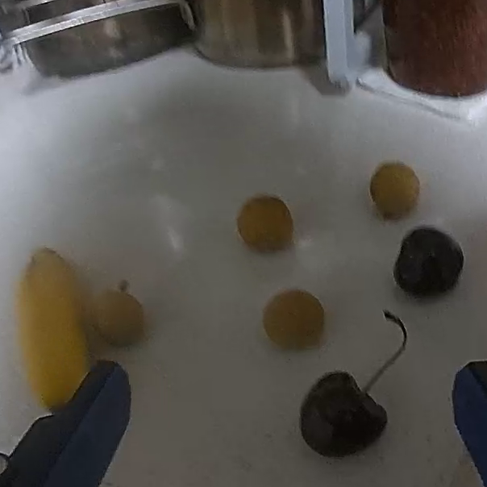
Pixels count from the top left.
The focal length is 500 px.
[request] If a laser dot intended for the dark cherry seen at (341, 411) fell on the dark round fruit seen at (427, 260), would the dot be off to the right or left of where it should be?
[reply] Right.
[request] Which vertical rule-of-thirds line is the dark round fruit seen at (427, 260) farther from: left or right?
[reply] Left.
